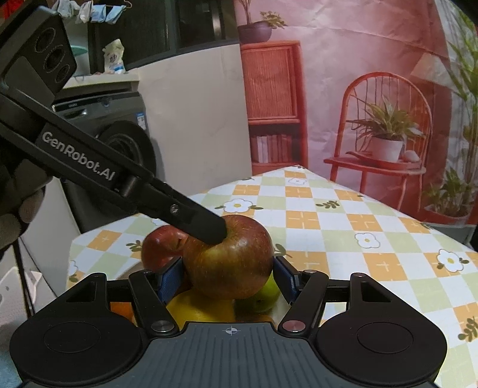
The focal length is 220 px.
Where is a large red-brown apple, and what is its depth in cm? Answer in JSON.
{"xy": [234, 268], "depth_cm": 12.1}
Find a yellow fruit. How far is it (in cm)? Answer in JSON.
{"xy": [191, 306], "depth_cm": 14.5}
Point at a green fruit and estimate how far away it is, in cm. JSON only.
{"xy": [261, 302], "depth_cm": 18.8}
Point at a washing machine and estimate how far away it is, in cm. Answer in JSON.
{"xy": [115, 117], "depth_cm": 90.8}
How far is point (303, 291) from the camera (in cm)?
7.8
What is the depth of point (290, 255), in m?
0.282
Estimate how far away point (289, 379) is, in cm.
3.6
